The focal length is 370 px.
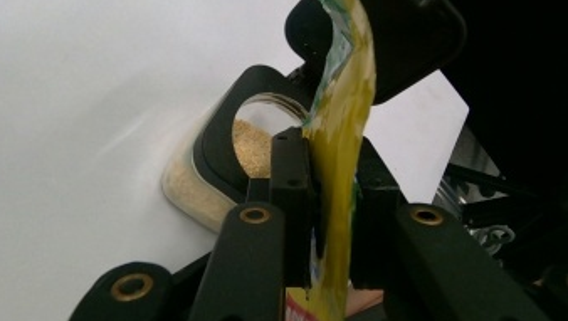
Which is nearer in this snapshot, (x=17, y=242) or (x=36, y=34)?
(x=17, y=242)

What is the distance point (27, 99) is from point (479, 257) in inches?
9.29

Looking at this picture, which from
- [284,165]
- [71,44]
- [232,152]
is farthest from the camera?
[71,44]

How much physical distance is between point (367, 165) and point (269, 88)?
11.8 cm

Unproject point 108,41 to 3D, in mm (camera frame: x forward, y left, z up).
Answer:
(239, 117, 80)

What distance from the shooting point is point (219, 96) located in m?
0.273

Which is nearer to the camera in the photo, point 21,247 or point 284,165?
point 284,165

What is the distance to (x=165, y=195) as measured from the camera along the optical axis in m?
0.233

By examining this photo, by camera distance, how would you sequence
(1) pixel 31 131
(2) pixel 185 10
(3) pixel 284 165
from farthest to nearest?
(2) pixel 185 10 > (1) pixel 31 131 > (3) pixel 284 165

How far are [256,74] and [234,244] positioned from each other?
0.143 m

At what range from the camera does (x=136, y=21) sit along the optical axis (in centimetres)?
25.3

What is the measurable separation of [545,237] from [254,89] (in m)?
0.384

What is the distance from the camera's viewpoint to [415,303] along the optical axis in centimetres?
7.0

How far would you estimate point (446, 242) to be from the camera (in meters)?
0.067

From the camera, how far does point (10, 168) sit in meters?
0.193

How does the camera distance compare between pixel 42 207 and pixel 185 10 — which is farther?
pixel 185 10

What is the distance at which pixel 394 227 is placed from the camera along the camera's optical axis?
0.252 feet

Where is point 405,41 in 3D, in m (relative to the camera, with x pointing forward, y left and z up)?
(0.177, -0.059, 0.058)

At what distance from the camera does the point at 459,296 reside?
54mm

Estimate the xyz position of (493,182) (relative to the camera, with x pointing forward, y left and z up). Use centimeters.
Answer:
(136.4, -78.2, -8.1)

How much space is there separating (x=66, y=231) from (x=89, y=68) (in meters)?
0.103

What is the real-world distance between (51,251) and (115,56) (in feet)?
0.418

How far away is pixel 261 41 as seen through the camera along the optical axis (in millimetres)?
310
